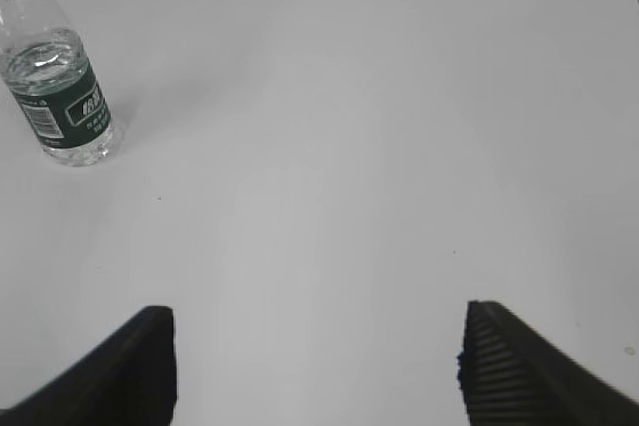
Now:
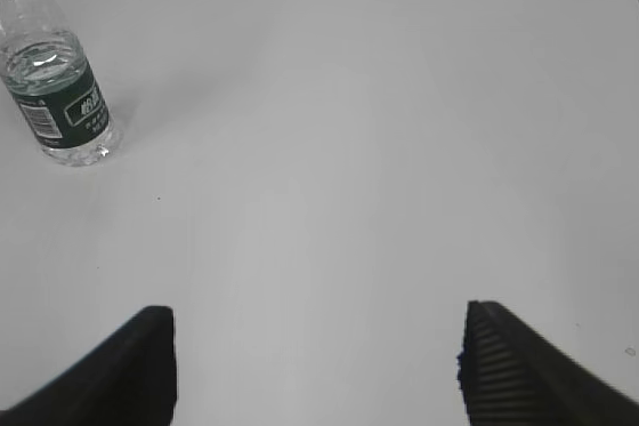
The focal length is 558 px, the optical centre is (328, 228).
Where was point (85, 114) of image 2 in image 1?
[86, 114]
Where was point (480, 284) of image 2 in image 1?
[480, 284]
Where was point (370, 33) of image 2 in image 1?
[370, 34]
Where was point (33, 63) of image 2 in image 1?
[35, 63]
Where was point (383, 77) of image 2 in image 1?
[384, 77]
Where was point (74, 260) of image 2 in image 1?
[75, 260]
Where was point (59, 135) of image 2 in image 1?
[61, 135]
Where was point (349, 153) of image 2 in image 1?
[349, 153]
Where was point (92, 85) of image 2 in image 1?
[94, 85]
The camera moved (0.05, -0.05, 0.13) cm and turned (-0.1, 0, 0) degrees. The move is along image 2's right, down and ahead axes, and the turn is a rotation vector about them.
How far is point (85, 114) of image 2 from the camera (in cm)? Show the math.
In image 1: (86, 114)
Lens distortion: small
Without the rotation = (86, 114) rotated by (0.1, 0, 0) degrees = (86, 113)
Parallax in x = 86 - 85 = 1 px, too small to triangulate
Depth ~ 41.9 cm
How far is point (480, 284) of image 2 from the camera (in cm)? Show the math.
In image 1: (480, 284)
Lens distortion: small
Without the rotation = (480, 284) rotated by (0.1, 0, 0) degrees = (480, 283)
Parallax in y = 283 - 284 = -1 px, too small to triangulate
Depth ~ 39.4 cm
